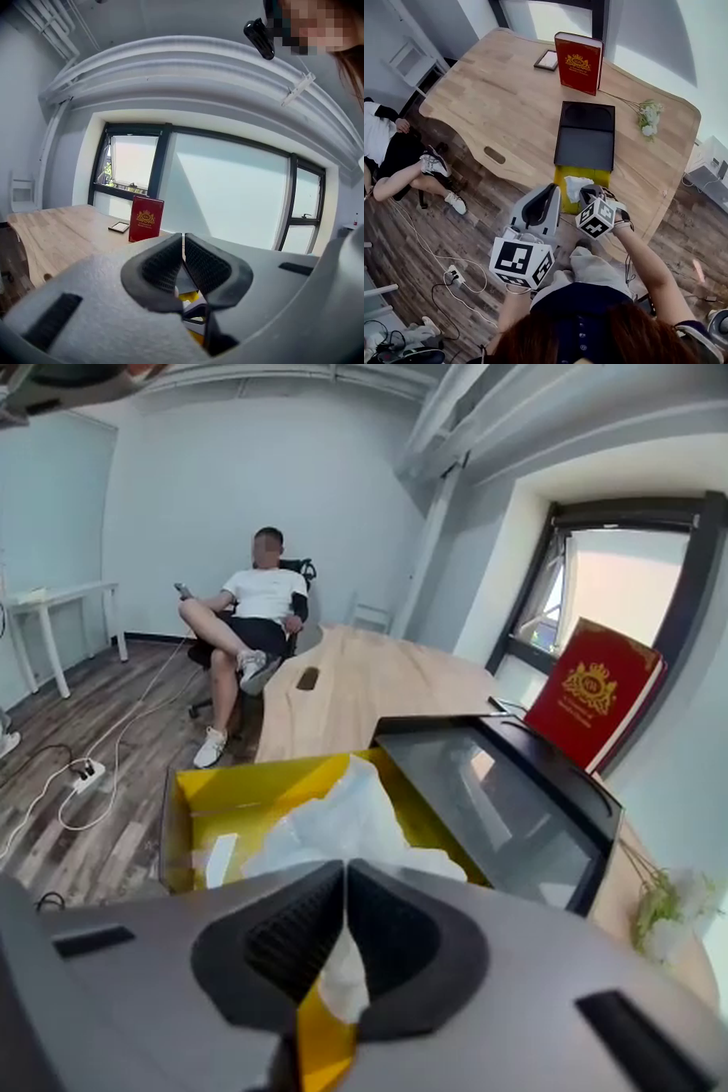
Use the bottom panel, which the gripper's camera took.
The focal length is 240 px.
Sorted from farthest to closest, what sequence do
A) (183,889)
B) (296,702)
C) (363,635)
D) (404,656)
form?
(363,635)
(404,656)
(296,702)
(183,889)

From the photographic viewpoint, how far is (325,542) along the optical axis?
1.82 meters

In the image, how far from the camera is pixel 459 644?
4.391 ft

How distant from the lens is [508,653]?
1.31m

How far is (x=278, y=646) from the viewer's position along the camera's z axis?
1160mm

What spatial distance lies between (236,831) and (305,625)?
2.37 m

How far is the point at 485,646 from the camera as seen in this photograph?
135.5cm

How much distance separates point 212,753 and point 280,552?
135.7cm

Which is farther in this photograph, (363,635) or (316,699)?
(363,635)

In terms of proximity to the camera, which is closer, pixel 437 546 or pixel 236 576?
pixel 236 576

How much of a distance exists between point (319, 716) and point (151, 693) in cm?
177.6

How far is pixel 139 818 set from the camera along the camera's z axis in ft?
2.25

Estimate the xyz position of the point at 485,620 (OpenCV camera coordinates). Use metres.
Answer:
(0.704, -0.619, 1.265)

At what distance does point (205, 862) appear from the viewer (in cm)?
13.2

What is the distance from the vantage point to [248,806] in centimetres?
17.8

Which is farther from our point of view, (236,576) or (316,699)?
(236,576)

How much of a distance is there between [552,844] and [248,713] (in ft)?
5.38

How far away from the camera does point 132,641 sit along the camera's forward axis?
77.45 inches

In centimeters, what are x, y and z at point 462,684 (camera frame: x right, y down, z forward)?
(29.7, -13.1, 69.3)

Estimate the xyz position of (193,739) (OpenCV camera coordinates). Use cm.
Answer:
(-93.8, 5.7, 113.2)

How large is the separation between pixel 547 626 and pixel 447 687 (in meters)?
1.17

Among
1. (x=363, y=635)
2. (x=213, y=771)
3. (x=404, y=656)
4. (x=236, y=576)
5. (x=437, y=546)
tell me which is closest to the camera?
(x=213, y=771)

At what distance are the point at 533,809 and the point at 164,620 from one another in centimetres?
314.3
